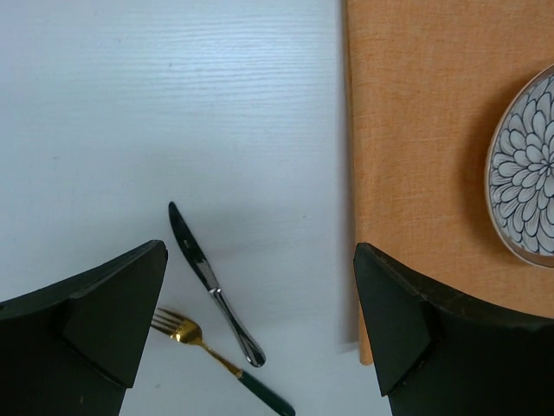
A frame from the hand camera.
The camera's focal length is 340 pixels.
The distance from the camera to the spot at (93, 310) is 9.1 centimeters.
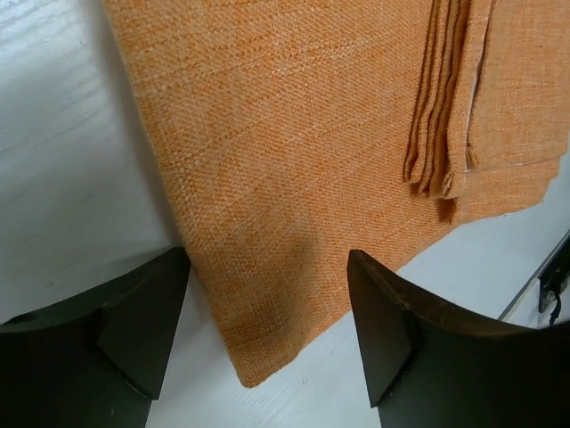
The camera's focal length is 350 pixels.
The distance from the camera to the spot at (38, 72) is 9.9 centimeters.
